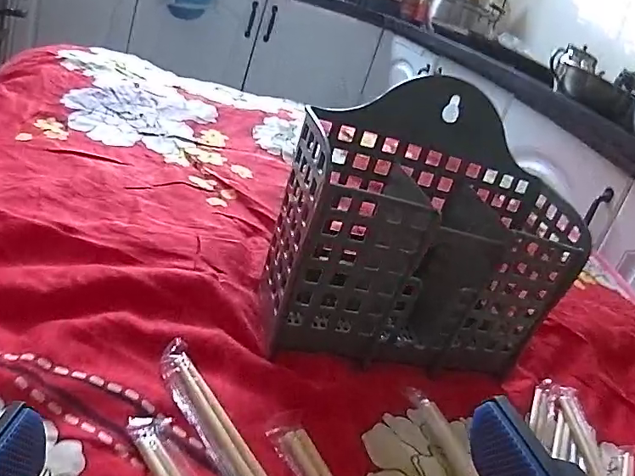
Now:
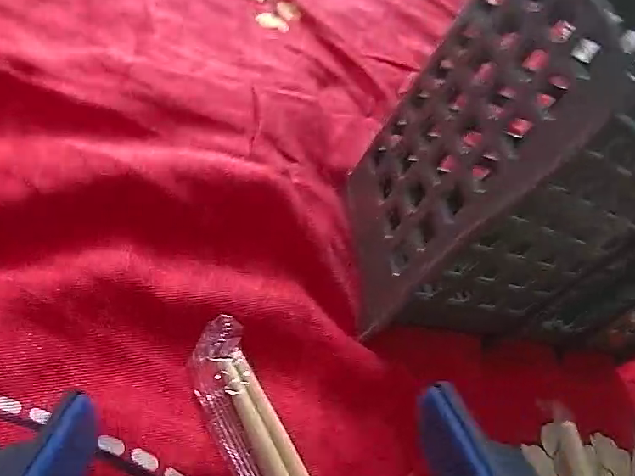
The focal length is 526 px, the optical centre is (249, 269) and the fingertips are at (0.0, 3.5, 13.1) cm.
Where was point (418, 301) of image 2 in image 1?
[289, 328]
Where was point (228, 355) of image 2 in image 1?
[179, 356]
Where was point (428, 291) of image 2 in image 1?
[293, 321]
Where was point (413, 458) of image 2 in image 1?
[297, 414]
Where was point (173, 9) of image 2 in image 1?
[152, 199]
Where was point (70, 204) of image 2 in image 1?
[96, 289]
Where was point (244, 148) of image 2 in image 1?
[191, 265]
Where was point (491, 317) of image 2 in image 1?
[350, 339]
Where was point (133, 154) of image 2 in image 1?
[128, 269]
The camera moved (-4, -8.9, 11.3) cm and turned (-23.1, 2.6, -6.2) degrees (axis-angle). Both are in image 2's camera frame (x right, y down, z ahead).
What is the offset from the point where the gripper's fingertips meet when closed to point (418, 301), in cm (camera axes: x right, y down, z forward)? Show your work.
Match in image 1: (289, 328)
Lens distortion: small
Corrected for the turn = (289, 328) rotated by (23.1, -2.6, 6.2) degrees = (271, 115)
Shift in y = 115 - 301 = -186 px
Pixels from centre = 115 - 269 = -154 px
Depth = (focal length * move down - pixels from centre * move ahead) / shift = (526 * (-8.9) - (-154) * 11.3) / (-186) = (-4681.4 - (-1740.2)) / (-186) = -2941.2 / (-186) = 15.8 cm
Right of the camera ≈ 5.3 cm
Down from the camera ≈ 1.0 cm
Offset = (right, down, depth) - fingertips = (5.3, 1.0, 15.8) - (0.0, 3.5, 13.1) = (5.3, -2.5, 2.7) cm
If I closed now, would that point be between the fingertips? no
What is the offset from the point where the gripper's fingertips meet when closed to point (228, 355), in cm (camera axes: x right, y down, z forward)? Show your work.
Match in image 1: (179, 356)
Lens distortion: small
Corrected for the turn = (179, 356) rotated by (23.1, -2.6, 6.2) degrees = (155, 131)
Shift in y = 131 - 355 = -224 px
Pixels from centre = 131 - 269 = -138 px
Depth = (focal length * move down - pixels from centre * move ahead) / shift = (526 * (-8.9) - (-138) * 11.3) / (-224) = (-4681.4 - (-1559.4)) / (-224) = -3122 / (-224) = 13.9 cm
Right of the camera = (x - centre x) * depth / focal length = (228 - 249) * 13.9 / 526 = -0.6 cm
Down from the camera = (y - centre y) * depth / focal length = (355 - 269) * 13.9 / 526 = 2.3 cm
Offset = (right, down, depth) - fingertips = (-0.6, 2.3, 13.9) - (0.0, 3.5, 13.1) = (-0.6, -1.2, 0.8) cm
If I closed now, would that point be between the fingertips? maybe
